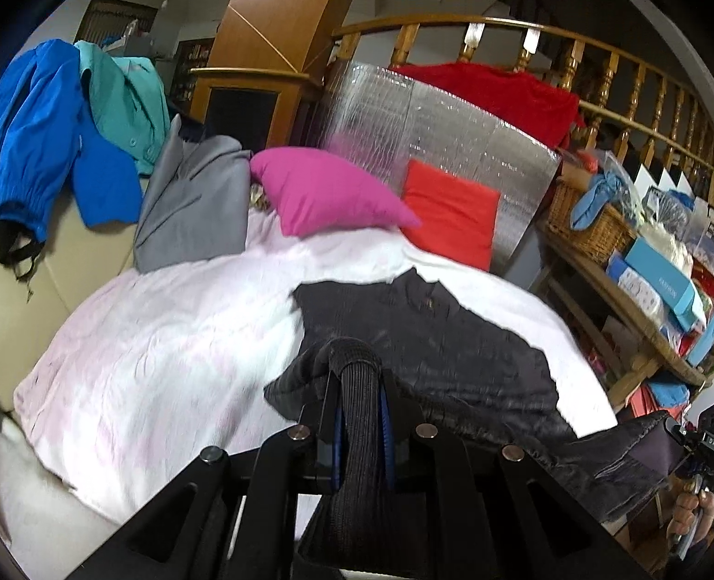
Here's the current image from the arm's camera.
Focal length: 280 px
Determine whether the spot at (350, 286) is located at a distance greater than 100 cm from the camera. Yes or no? no
Determine whether the spot at (224, 208) is located at a distance greater than 40 cm from the camera. Yes or no? yes
Determine whether the spot at (511, 278) is located at a distance greater than 300 cm from the camera. Yes or no? no
